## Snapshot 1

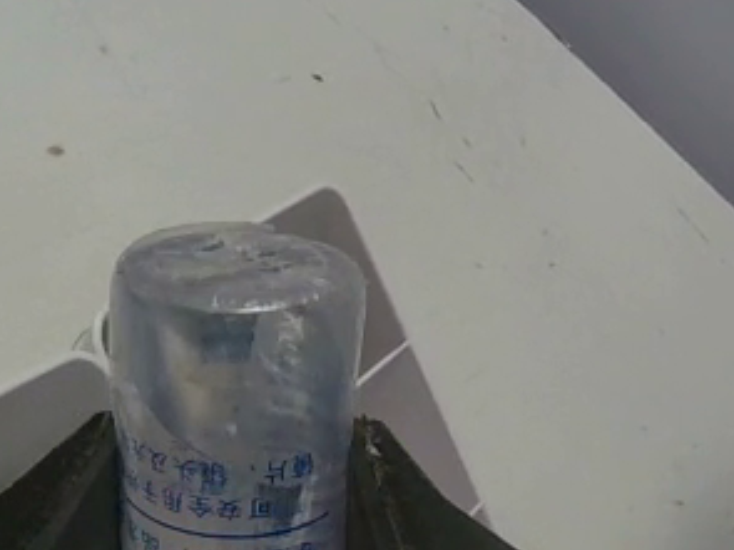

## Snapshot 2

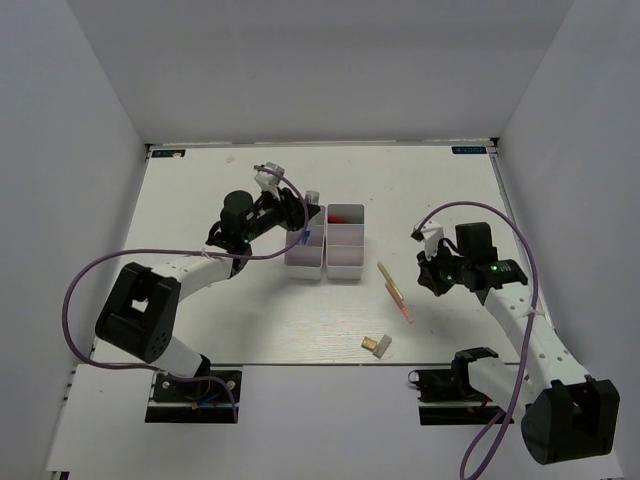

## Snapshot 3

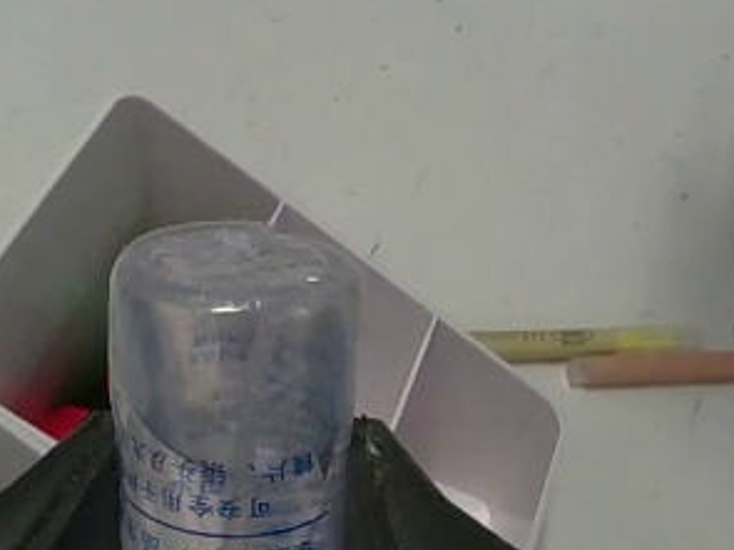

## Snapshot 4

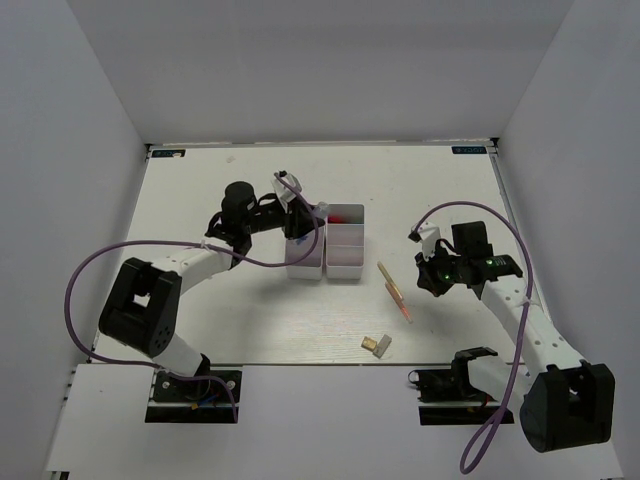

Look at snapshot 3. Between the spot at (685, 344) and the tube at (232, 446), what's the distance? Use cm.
31.9 centimetres
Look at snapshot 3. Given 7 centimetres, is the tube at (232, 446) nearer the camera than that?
No
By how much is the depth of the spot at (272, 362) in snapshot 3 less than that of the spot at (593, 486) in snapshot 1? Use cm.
33.6 centimetres
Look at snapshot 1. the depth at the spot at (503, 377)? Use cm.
47.0 centimetres
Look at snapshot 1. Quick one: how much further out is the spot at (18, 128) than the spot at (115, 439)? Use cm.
28.0 centimetres
